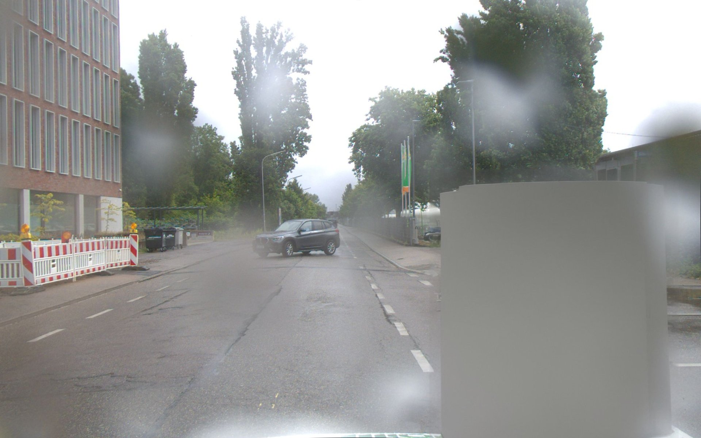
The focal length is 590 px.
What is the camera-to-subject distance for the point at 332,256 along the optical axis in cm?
2289

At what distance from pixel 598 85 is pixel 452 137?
11.5 meters

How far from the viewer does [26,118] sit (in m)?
27.8

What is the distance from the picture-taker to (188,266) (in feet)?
66.4

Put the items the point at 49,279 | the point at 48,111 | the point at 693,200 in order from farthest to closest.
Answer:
the point at 48,111, the point at 693,200, the point at 49,279

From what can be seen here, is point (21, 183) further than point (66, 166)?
No

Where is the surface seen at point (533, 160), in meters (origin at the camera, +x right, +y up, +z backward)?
(6.77, 2.00, -22.49)

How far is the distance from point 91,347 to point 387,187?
41630 mm

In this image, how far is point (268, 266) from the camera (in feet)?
55.8

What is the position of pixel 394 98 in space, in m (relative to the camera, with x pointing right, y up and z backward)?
(3.05, 8.87, -46.85)

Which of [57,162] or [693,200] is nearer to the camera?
[693,200]

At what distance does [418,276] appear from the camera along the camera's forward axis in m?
16.1

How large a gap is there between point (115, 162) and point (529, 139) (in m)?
27.0

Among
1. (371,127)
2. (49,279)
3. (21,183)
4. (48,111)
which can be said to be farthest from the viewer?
(371,127)

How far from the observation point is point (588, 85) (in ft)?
75.8

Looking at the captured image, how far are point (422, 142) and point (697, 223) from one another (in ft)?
97.9

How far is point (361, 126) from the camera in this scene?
167 ft

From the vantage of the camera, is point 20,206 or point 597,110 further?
point 20,206

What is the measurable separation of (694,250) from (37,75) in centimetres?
2894

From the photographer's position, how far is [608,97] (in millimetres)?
23465

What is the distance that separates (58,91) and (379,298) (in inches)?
1034

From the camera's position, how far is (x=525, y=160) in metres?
22.9

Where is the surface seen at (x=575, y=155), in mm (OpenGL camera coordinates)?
(8308, 2157, -22344)
